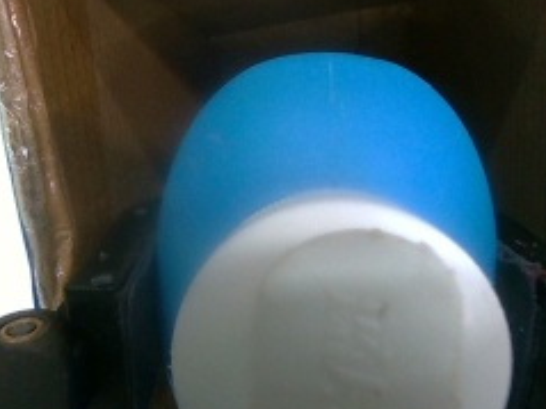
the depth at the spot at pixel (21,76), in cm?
7.8 cm
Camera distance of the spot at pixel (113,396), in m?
0.072 m
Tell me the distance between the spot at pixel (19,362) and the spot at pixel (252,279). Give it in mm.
32 mm
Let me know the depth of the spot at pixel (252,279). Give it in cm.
5.8 cm
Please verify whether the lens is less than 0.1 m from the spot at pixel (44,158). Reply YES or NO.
YES
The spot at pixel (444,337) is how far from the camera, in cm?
5.7 cm
